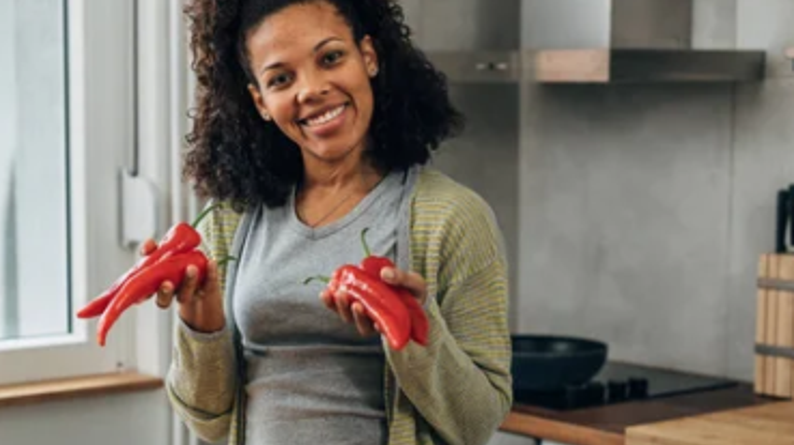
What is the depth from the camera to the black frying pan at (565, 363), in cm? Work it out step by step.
Opposite edges: (511, 362), (605, 362)
Physical size across the view ≈ 17.3 cm
Size in pixels = 605 − 511 = 94 px
Focal length ≈ 1530 px
Depth = focal length × physical size / size in pixels = 1530 × 17.3 / 94 = 281.6 cm
